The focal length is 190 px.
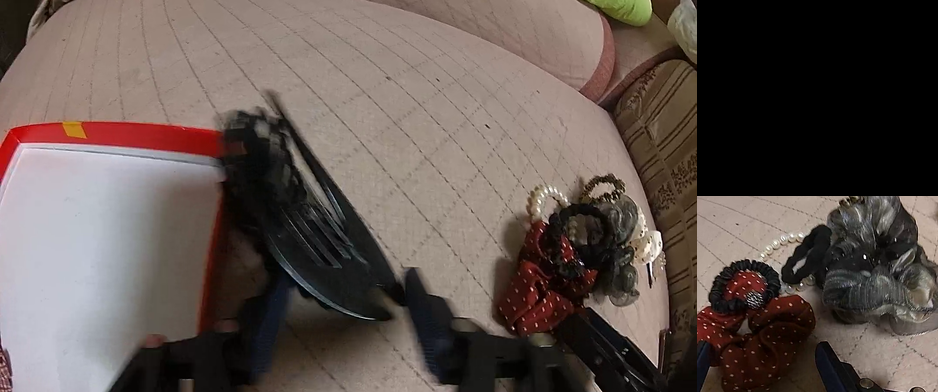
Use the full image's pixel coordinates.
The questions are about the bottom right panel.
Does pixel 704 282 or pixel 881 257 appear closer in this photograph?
pixel 881 257

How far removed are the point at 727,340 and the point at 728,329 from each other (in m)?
0.011

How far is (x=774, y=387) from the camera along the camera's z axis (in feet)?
0.397

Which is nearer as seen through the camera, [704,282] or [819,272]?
[819,272]

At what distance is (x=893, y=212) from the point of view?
0.118m

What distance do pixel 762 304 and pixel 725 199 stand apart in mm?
243

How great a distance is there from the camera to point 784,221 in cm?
20.5

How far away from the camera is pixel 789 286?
159 mm

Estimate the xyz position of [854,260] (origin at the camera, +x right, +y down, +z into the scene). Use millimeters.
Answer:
(22, -19, 112)

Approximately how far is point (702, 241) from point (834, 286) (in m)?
0.205

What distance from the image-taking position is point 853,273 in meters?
0.106

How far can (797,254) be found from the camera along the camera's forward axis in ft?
0.548

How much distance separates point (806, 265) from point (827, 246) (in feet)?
0.062

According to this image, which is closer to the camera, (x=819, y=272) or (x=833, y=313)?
(x=819, y=272)

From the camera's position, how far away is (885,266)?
0.110m

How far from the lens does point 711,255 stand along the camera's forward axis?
7.88 inches

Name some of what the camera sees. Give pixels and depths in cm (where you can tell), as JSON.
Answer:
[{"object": "grey sheer scrunchie", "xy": [876, 267], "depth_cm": 10.2}, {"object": "pink quilted sofa seat", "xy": [876, 359], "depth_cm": 12.2}, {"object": "thin black scrunchie", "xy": [743, 283], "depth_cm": 13.4}, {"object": "pearl bracelet", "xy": [784, 241]}, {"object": "red dotted scrunchie", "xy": [762, 337], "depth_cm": 11.2}, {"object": "black hair tie", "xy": [806, 258]}]

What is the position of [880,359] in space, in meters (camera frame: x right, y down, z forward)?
(0.044, 0.043, 0.121)
